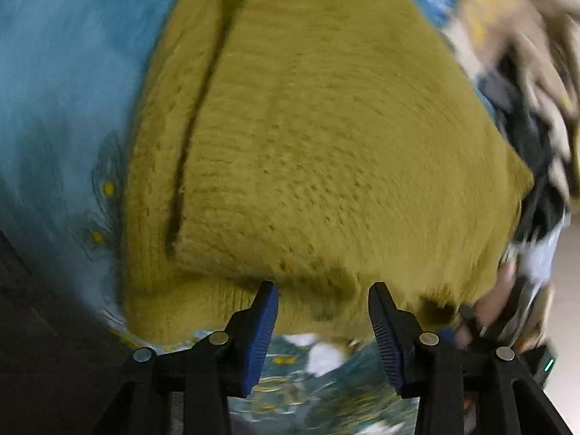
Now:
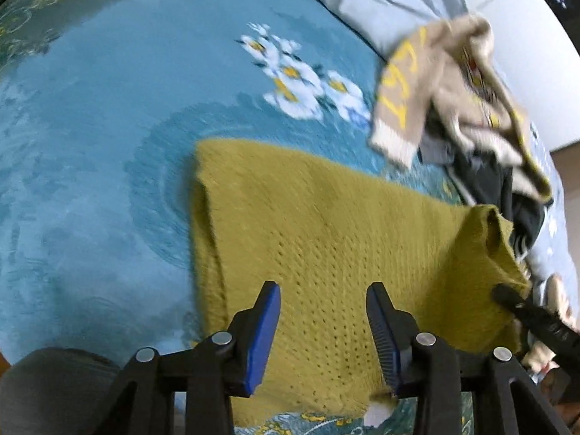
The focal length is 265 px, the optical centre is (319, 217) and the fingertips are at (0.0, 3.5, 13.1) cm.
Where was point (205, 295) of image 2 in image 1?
[146, 109]
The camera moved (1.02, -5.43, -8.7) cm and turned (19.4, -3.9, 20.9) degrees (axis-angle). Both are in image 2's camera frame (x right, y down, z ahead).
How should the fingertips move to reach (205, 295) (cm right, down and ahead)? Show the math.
Match in image 1: (146, 109)
Lens distortion: too large to triangulate
Depth ≈ 20.8 cm
Right of the camera ≈ -9.9 cm
Down from the camera ≈ 6.7 cm
Offset = (right, down, depth) − fingertips = (-9.9, 6.7, 20.8) − (0.0, 3.5, 13.1) = (-9.9, 3.2, 7.7) cm
Is that point where the fingertips would close? no
